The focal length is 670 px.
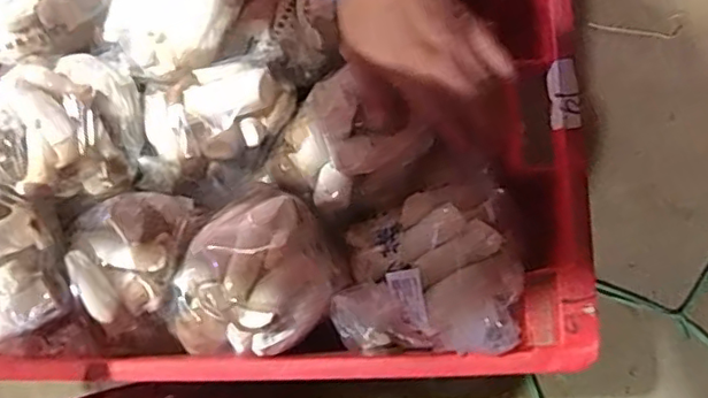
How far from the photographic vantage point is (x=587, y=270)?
0.517 meters

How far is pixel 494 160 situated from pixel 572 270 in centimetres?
11.4

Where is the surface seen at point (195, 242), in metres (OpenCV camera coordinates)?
(-0.128, 0.035, 0.538)

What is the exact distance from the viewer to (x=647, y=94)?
892 millimetres

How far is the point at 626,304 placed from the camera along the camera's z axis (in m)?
0.812

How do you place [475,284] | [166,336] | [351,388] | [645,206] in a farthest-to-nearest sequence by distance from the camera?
[645,206], [351,388], [166,336], [475,284]

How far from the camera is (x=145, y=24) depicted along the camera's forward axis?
0.602m

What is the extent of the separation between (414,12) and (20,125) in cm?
34.1

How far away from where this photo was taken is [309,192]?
0.583m

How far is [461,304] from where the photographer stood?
0.513 metres

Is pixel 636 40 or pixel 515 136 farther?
pixel 636 40

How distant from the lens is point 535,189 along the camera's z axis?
1.842 ft

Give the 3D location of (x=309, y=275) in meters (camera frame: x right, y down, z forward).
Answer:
(-0.036, 0.062, 0.541)

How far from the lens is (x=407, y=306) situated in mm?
524

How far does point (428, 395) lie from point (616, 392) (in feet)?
0.727

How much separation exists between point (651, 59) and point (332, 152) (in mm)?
560

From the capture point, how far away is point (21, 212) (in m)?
0.536

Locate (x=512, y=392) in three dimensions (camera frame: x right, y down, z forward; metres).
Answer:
(0.187, 0.229, 0.788)

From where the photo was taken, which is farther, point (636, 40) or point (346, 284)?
point (636, 40)

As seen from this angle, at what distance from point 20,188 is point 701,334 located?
0.756m

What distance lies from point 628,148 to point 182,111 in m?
0.593

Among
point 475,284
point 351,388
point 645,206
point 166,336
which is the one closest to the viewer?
point 475,284

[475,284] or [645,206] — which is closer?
[475,284]
